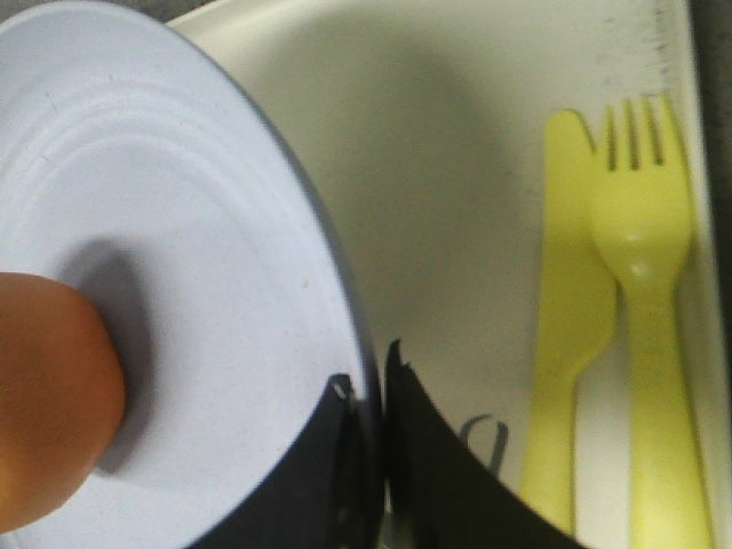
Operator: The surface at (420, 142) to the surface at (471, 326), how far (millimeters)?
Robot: 70
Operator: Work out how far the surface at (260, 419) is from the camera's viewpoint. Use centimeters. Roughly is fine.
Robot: 15
